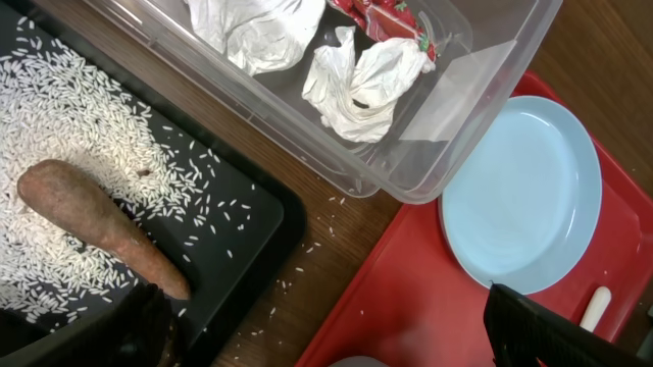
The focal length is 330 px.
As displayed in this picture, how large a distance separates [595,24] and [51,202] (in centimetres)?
50.5

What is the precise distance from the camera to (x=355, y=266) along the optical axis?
0.29m

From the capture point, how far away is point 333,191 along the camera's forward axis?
0.28m

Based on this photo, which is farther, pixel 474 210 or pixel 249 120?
pixel 474 210

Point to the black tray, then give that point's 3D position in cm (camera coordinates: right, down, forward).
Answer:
[246,234], at (-6.3, 3.9, 25.9)

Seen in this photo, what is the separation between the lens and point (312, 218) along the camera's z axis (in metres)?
0.28

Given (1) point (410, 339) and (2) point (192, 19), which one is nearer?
(2) point (192, 19)

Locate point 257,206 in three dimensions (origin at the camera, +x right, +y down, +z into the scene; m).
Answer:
(-0.054, 0.017, 0.260)

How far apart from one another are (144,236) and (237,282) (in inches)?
3.01

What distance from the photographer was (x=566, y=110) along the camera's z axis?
0.31 metres

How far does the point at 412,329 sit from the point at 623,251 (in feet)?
0.89

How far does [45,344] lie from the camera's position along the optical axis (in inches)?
2.40

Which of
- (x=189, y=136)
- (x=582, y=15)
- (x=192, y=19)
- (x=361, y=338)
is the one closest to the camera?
(x=192, y=19)

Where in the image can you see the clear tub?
[408,173]

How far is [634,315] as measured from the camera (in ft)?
1.26

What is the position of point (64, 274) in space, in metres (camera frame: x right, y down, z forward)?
(-0.182, 0.063, 0.227)

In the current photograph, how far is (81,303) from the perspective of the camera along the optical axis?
0.757 feet

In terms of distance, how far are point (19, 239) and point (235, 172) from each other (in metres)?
0.15

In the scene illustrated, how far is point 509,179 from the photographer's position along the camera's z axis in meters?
0.32
